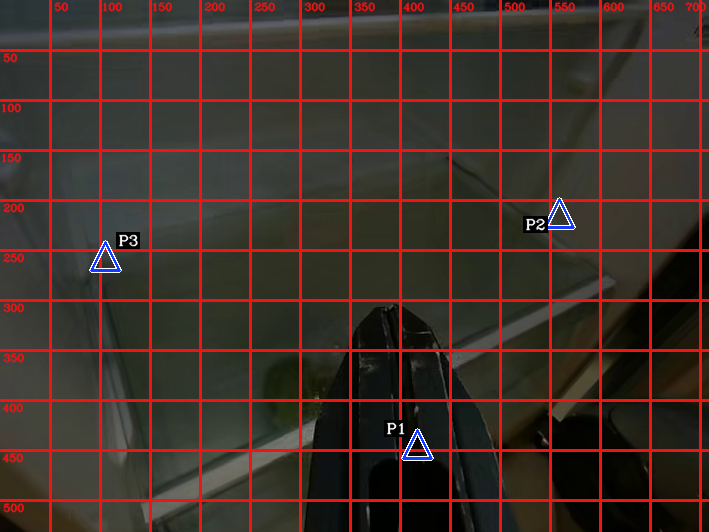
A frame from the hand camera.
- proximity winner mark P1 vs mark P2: mark P1
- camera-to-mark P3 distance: 41 centimeters
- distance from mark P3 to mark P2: 46 centimeters
